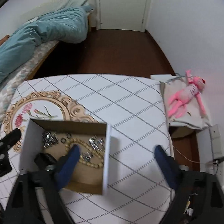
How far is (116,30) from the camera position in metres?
1.562

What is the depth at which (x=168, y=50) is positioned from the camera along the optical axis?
943 mm

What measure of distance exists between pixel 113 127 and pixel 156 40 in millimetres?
1595

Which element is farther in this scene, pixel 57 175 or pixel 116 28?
pixel 116 28

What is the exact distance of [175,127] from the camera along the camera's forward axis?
1.637ft

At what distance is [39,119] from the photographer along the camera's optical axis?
0.584ft

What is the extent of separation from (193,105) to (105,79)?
2.001 feet

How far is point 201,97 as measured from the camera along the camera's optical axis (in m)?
0.509

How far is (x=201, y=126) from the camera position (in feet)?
1.632

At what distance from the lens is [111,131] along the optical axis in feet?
0.787

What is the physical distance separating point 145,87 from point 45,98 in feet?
1.017

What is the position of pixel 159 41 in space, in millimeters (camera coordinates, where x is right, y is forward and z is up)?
(637, 1136, 987)

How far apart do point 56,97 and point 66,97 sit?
0.115 feet

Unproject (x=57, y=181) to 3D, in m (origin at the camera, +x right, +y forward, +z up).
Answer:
(-0.042, 0.060, -0.052)

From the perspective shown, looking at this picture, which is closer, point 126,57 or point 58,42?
point 58,42

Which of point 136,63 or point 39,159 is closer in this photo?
point 39,159

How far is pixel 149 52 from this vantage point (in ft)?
3.879
